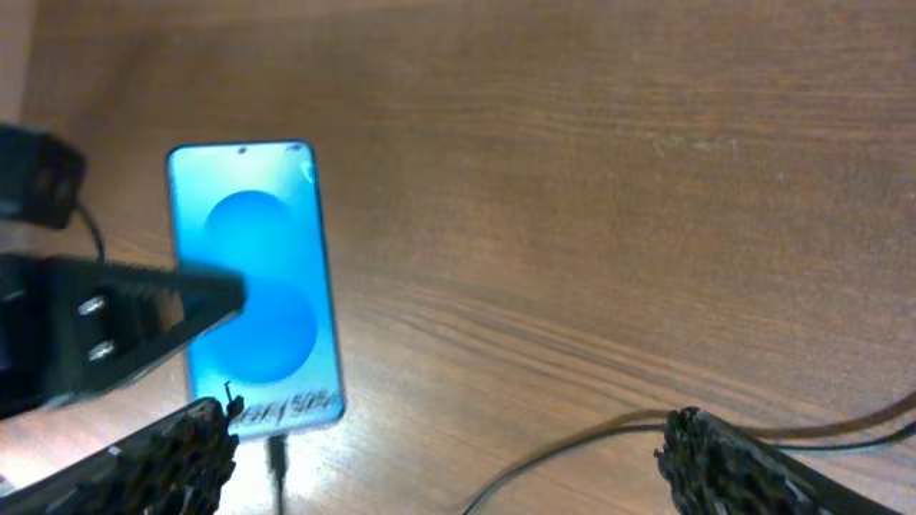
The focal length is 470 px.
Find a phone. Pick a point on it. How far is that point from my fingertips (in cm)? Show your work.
Where the fingertips would meet: pixel (452, 427), depth ≈ 9.5 cm
Phone: pixel (244, 185), depth ≈ 24.7 cm
Ahead = object depth − fingertip depth = 24.7 − 9.5 = 15.2 cm
Right of the fingertips ≈ -11.2 cm
Down from the fingertips ≈ -7.3 cm
Distance = √(ahead² + right² + down²) = √(15.2² + (-11.2)² + (-7.3)²) = 20.2 cm
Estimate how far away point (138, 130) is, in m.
0.577
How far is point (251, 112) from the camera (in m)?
0.482
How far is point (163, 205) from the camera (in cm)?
54.1
